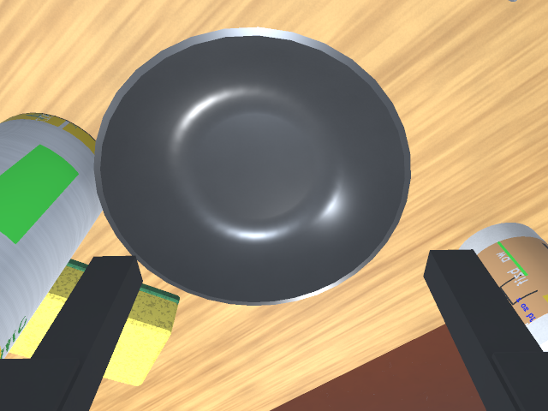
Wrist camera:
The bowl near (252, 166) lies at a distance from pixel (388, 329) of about 18 cm.
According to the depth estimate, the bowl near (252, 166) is 21 cm from the camera.
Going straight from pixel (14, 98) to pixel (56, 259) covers 10 cm.
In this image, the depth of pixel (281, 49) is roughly 16 cm.
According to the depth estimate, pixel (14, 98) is 19 cm from the camera.
